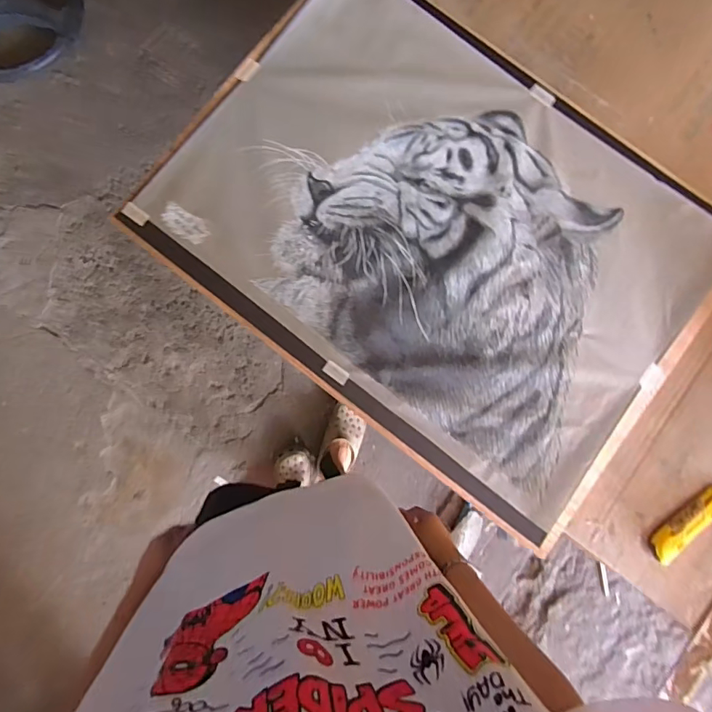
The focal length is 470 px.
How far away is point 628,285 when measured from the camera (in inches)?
27.58

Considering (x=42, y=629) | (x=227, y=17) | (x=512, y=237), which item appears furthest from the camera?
(x=42, y=629)

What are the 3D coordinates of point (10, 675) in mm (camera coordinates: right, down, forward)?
(-1017, 914, 1457)

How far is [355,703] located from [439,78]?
733 millimetres

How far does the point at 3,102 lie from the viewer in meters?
1.305

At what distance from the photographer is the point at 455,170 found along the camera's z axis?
26.29 inches

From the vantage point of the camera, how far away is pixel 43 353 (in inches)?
53.36

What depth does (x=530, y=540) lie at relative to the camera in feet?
2.238

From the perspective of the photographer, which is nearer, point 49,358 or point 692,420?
point 692,420

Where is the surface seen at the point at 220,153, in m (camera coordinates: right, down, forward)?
(-0.198, -0.297, 0.636)

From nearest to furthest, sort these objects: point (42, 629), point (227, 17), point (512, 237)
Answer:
point (512, 237)
point (227, 17)
point (42, 629)

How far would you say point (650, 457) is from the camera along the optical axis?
2.317 feet

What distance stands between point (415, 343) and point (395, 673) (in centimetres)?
40.1

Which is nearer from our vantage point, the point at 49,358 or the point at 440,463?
the point at 440,463

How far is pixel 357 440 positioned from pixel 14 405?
3.326ft

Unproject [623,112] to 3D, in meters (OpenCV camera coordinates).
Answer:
(0.406, -0.377, 0.693)

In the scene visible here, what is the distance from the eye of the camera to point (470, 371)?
0.677 meters

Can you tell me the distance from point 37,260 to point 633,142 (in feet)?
5.029

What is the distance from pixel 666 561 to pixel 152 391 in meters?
1.239

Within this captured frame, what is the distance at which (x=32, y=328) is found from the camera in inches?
53.46

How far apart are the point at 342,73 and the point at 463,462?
587mm

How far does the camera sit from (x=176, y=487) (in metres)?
1.402

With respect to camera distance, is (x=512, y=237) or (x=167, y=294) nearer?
(x=512, y=237)
